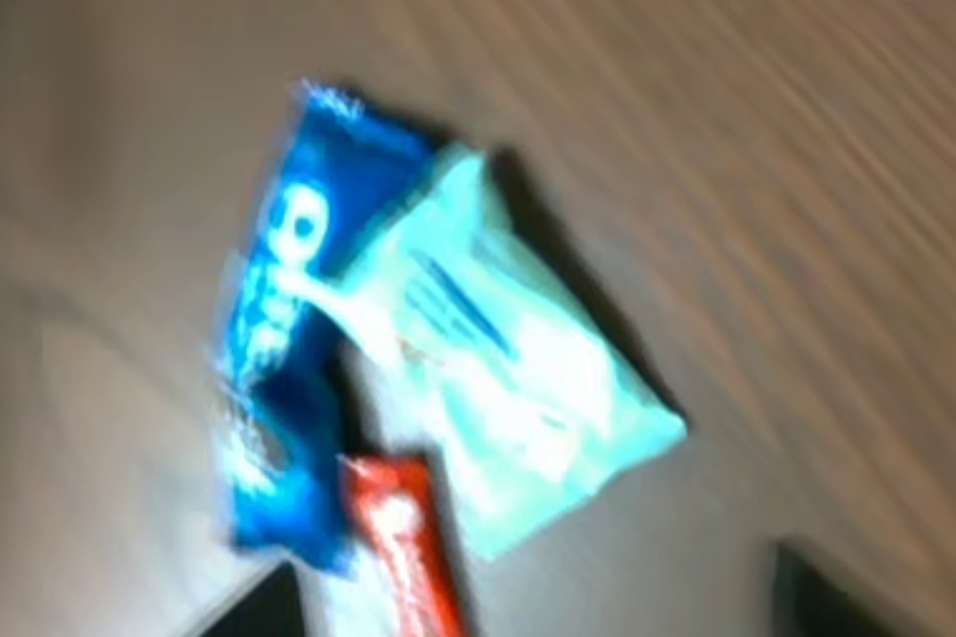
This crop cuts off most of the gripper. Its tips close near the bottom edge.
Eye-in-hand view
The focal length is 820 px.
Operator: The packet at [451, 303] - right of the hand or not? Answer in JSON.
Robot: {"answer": false}
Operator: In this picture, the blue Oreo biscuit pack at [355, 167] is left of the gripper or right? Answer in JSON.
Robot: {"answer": "left"}
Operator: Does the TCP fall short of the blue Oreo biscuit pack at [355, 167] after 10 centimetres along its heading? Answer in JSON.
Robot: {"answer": true}
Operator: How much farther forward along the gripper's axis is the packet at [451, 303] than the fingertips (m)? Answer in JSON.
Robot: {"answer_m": 0.191}
